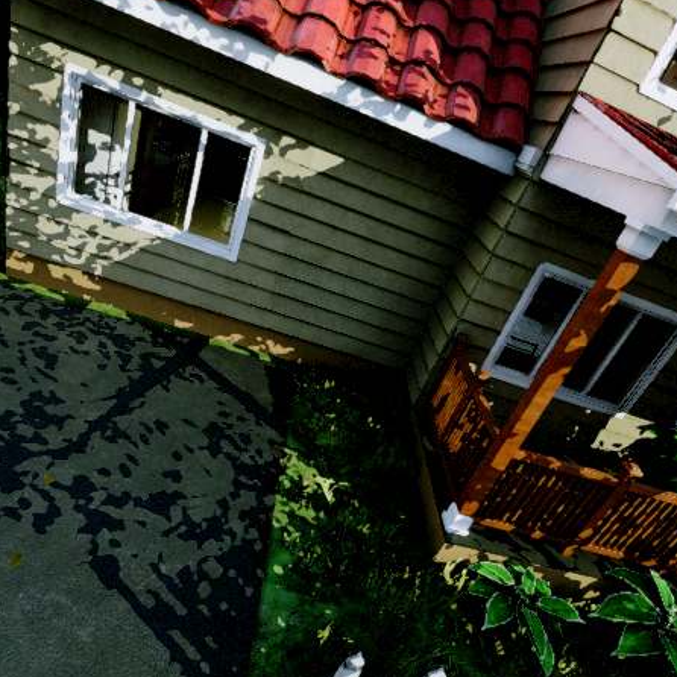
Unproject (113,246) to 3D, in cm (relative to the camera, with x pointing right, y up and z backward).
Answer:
(-260, 104, -583)

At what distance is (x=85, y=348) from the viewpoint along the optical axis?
5239 millimetres

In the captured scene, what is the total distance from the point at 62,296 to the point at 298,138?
336cm

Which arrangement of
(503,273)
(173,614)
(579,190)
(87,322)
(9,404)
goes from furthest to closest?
(87,322) > (503,273) > (9,404) > (579,190) > (173,614)

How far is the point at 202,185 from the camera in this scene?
1071 centimetres

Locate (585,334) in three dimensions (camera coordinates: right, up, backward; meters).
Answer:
(1.70, 0.02, -3.27)

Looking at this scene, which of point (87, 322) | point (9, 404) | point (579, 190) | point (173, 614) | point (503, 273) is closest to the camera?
point (173, 614)

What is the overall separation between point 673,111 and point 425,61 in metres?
2.27

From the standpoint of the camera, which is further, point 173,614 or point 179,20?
point 179,20

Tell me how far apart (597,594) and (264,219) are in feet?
16.9

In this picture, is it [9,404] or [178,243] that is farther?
[178,243]

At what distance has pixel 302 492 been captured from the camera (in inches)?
176

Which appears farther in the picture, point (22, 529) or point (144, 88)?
point (144, 88)

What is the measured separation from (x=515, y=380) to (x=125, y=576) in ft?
14.3

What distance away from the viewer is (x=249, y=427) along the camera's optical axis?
197 inches

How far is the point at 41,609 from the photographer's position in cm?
295

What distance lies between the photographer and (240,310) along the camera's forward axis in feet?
20.3

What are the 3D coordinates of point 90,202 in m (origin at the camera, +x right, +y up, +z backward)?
(-2.74, 1.48, -5.64)

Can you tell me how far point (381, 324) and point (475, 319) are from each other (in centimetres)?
138

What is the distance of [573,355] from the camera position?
11.0 ft

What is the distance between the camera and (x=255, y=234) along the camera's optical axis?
227 inches

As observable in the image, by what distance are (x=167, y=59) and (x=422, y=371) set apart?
418cm

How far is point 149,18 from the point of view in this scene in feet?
14.7
